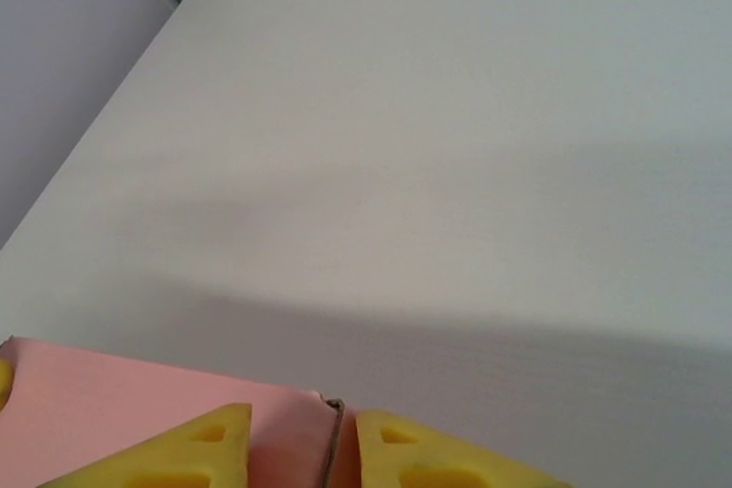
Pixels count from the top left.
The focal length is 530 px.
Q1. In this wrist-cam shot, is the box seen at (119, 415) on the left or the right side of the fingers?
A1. left

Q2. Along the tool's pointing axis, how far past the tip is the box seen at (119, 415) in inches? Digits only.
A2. 0.5

